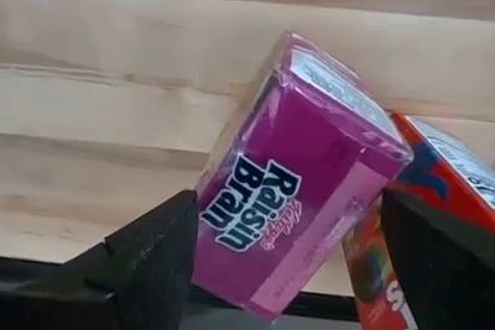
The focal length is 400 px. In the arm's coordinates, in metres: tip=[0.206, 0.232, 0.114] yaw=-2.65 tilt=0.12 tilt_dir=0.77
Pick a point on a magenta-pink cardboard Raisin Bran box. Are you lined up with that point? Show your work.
Magenta-pink cardboard Raisin Bran box: pixel (311, 150)
Where the gripper would land: (291, 196)
Offset right in the image ≈ 0.005 m
Offset up in the image ≈ 0.014 m
Image right, in the arm's axes = (cos(yaw), sin(yaw)) = (cos(-2.65), sin(-2.65)) = (-0.882, -0.472)
Image up, in the arm's axes = (-sin(yaw), cos(yaw)) = (0.472, -0.882)
Move = offset right × image right + offset up × image up = 0.005 × (-0.882, -0.472) + 0.014 × (0.472, -0.882) = (0.002, -0.015) m
Target = tip + move = (0.206, 0.232) + (0.002, -0.015) = (0.208, 0.217) m
Distance to move = √(0.002² + (-0.015)²) = 0.015 m
Lined up (within 0.02 m)? 0.015 < 0.02, so yes
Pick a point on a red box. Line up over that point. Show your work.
Red box: pixel (448, 177)
Where the gripper would land: (291, 196)
Offset right in the image ≈ 0.058 m
Offset up in the image ≈ -0.012 m (as if seen from straight overhead; perspective puts the point's pixel above the landing spot)
Image right, in the arm's axes = (cos(yaw), sin(yaw)) = (cos(-2.65), sin(-2.65)) = (-0.882, -0.472)
Image up, in the arm's axes = (-sin(yaw), cos(yaw)) = (0.472, -0.882)
Move = offset right × image right + offset up × image up = 0.058 × (-0.882, -0.472) + (-0.012) × (0.472, -0.882) = (-0.057, -0.017) m
Target = tip + move = (0.206, 0.232) + (-0.057, -0.017) = (0.149, 0.215) m
Distance to move = √((-0.057)² + (-0.017)²) = 0.059 m
Lined up already (within 0.02 m)? 0.059 ≥ 0.02, so no
